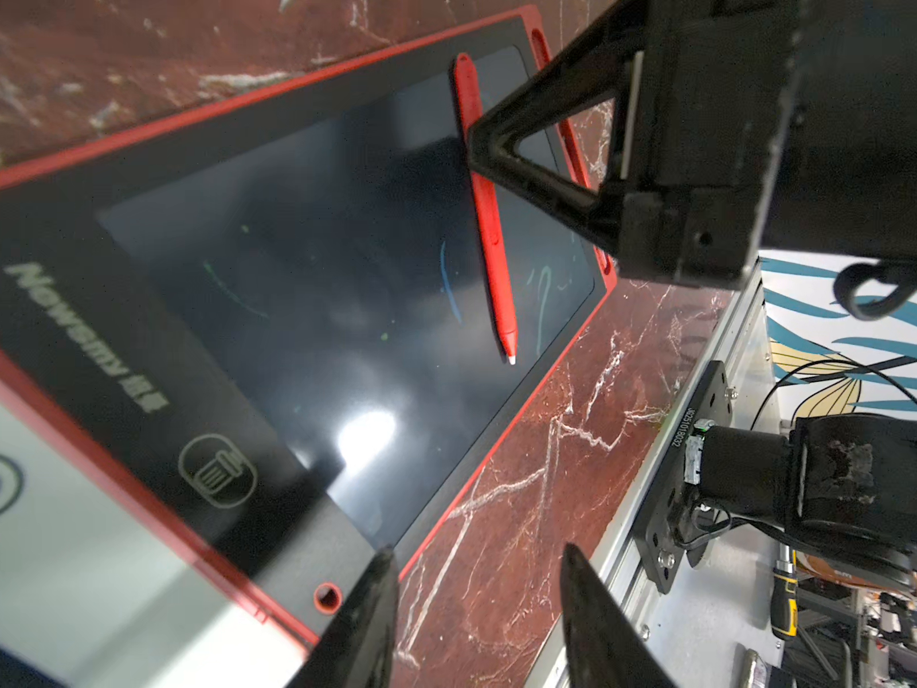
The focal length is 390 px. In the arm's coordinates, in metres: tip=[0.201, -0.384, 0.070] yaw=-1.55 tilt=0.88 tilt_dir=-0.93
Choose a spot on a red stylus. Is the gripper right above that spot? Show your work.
Red stylus: at (490, 227)
Spot straight below the gripper: (374, 501)
Offset right in the image ≈ 0.053 m
Offset up in the image ≈ 0.097 m
Image right, in the arm's axes = (cos(yaw), sin(yaw)) = (cos(-1.55), sin(-1.55)) = (0.021, -1.000)
Image up, in the arm's axes = (-sin(yaw), cos(yaw)) = (1.000, 0.021)
Move = offset right × image right + offset up × image up = 0.053 × (0.021, -1.000) + 0.097 × (1.000, 0.021) = (0.098, -0.051) m
Target = tip + move = (0.201, -0.384) + (0.098, -0.051) = (0.299, -0.435) m
Length of the move = √(0.098² + (-0.051)²) = 0.110 m
Lined up (within 0.02 m)? 0.110 ≥ 0.02, so no
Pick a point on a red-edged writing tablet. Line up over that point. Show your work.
Red-edged writing tablet: at (286, 268)
Spot straight below the gripper: (374, 501)
Offset right in the image ≈ -0.028 m
Offset up in the image ≈ 0.071 m
Image right, in the arm's axes = (cos(yaw), sin(yaw)) = (cos(-1.55), sin(-1.55)) = (0.021, -1.000)
Image up, in the arm's axes = (-sin(yaw), cos(yaw)) = (1.000, 0.021)
Move = offset right × image right + offset up × image up = -0.028 × (0.021, -1.000) + 0.071 × (1.000, 0.021) = (0.070, 0.029) m
Target = tip + move = (0.201, -0.384) + (0.070, 0.029) = (0.271, -0.355) m
Length of the move = √(0.070² + 0.029²) = 0.076 m
Lined up to begin with (within 0.02 m)? 0.076 ≥ 0.02, so no
